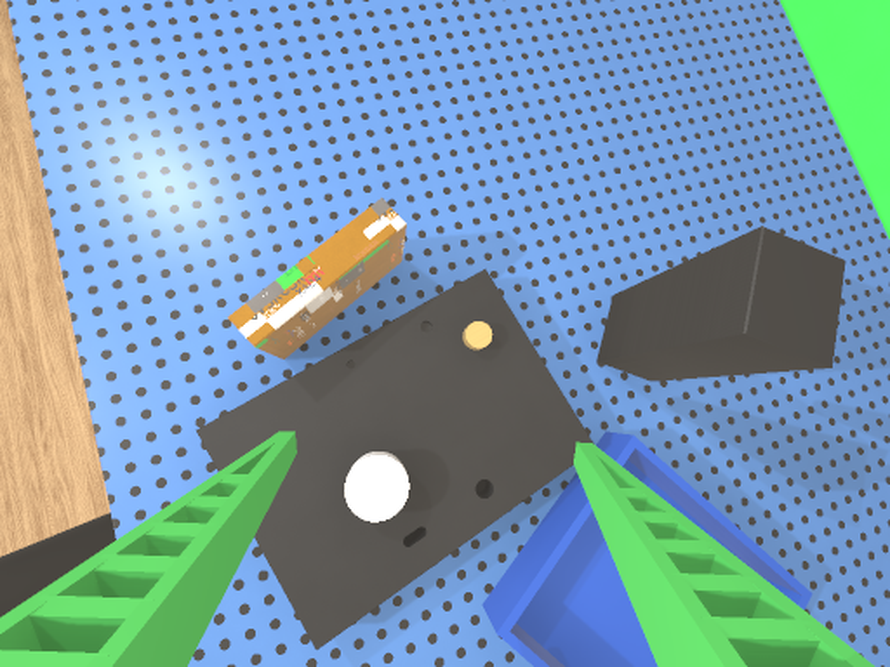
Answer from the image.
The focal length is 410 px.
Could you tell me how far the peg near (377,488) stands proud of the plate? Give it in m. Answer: 0.018
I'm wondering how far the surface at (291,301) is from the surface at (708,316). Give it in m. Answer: 0.211
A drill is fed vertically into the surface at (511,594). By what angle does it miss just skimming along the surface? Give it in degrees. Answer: 1
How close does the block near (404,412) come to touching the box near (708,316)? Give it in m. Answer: 0.046
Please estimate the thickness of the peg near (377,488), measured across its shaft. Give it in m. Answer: 0.035
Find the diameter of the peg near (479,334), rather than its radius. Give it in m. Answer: 0.017
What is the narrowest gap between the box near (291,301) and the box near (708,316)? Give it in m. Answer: 0.158
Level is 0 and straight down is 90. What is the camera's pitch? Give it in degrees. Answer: 77
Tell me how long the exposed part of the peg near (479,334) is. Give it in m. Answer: 0.009
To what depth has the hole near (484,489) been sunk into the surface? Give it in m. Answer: 0.019
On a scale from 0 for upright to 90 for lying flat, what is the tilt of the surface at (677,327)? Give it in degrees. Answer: 0
